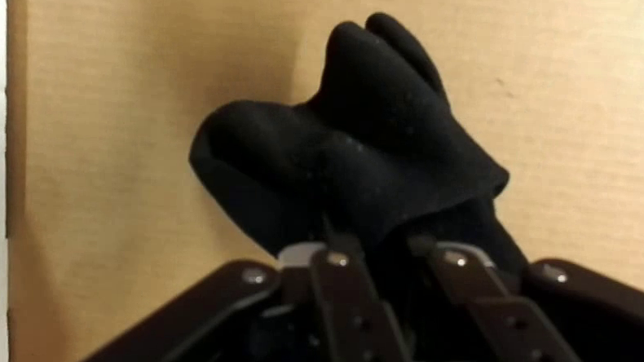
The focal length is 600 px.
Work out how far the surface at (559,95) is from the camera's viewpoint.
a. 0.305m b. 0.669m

a

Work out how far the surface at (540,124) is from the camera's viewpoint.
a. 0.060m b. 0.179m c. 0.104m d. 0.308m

d

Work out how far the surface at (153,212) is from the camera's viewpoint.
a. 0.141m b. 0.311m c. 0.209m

b

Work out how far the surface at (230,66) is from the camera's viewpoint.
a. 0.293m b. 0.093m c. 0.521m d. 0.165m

a

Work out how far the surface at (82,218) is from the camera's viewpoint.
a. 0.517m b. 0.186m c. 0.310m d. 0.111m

c

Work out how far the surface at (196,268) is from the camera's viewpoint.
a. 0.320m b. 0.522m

a

